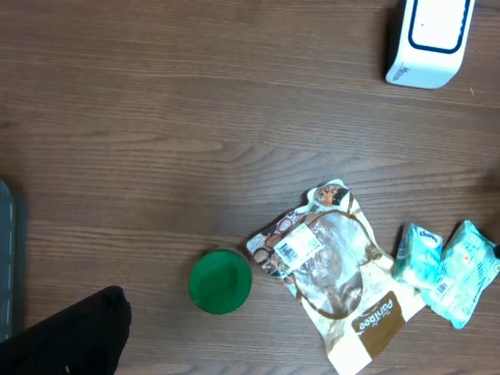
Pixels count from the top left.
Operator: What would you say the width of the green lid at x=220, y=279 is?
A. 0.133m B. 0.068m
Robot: B.
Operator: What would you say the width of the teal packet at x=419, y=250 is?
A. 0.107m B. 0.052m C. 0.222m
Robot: B.
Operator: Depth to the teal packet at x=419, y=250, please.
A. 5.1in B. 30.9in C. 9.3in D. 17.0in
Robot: D.
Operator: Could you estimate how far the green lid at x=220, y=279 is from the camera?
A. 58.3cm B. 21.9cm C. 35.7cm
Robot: C.
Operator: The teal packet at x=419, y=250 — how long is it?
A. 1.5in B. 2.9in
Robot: B.
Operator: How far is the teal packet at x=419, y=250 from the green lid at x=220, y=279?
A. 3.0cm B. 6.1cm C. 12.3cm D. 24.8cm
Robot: D.
